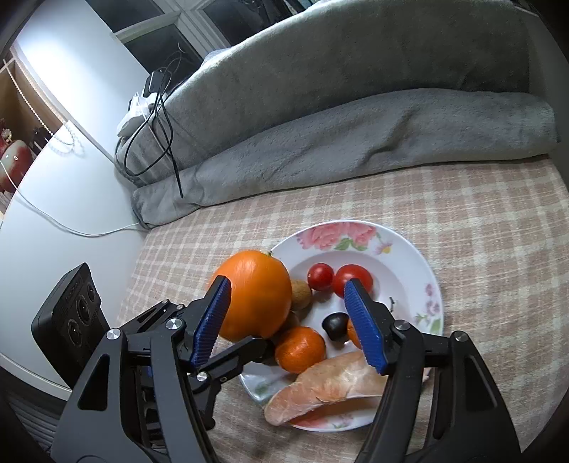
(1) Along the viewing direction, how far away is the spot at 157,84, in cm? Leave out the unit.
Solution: 35.0
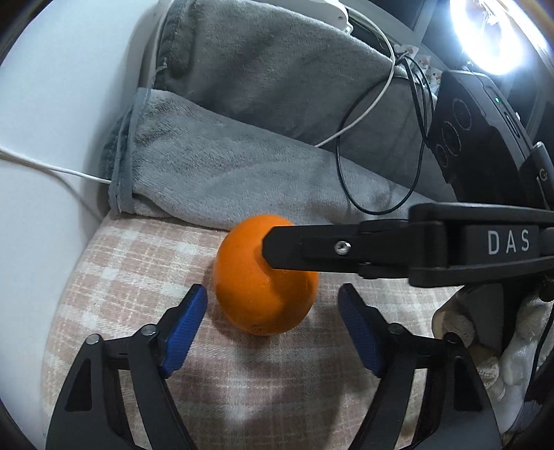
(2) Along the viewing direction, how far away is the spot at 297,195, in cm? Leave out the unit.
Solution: 18.5
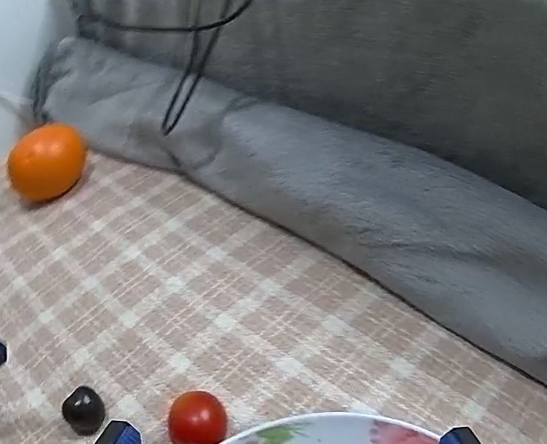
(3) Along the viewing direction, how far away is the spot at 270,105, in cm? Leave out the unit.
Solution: 33.3
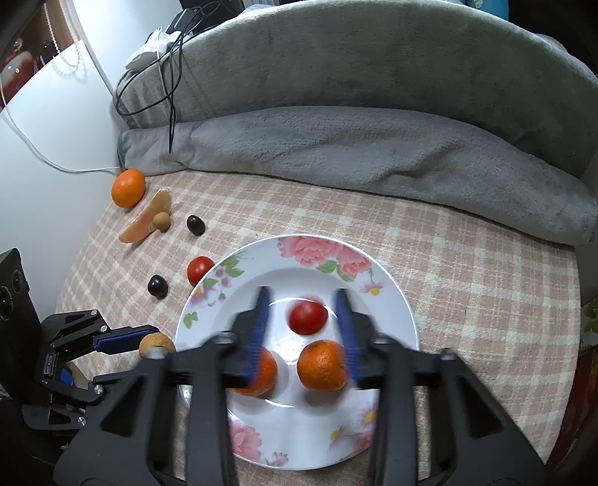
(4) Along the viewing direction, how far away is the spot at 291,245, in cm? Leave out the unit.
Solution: 18.4
